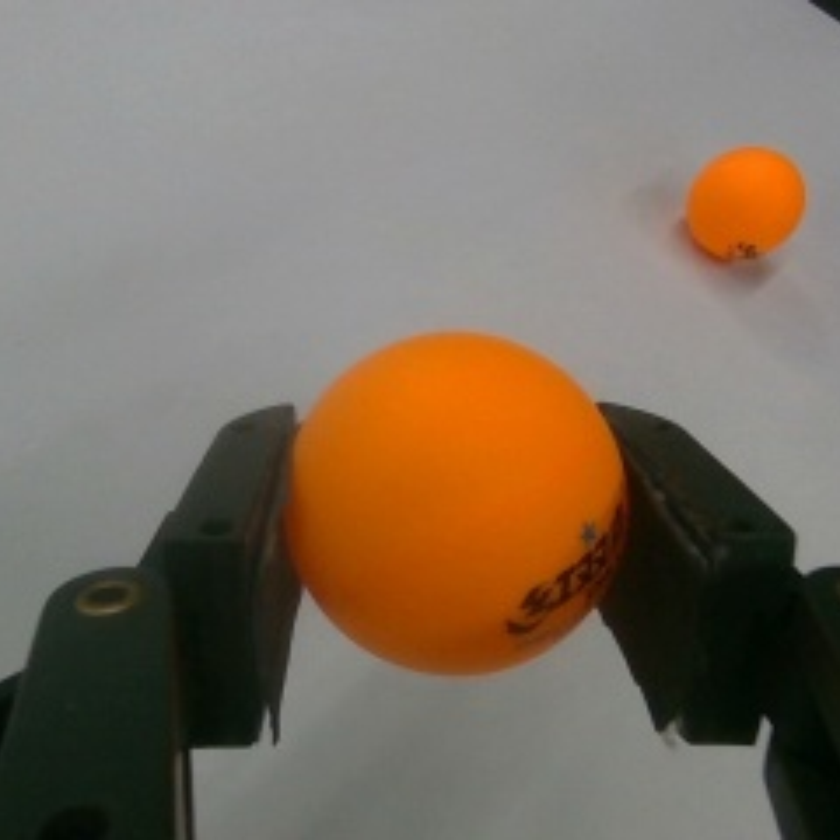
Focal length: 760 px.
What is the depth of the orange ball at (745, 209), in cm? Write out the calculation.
Actual size ~ 3.8 cm
Endpoints: (745, 148), (745, 257)
Size in pixels = 257 - 148 = 109 px
Distance from the camera = focal length * actual size / size in pixels = 760 * 3.8 / 109 = 26.5 cm
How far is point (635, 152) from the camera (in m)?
0.315
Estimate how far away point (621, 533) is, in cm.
7.3
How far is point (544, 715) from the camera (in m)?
0.180
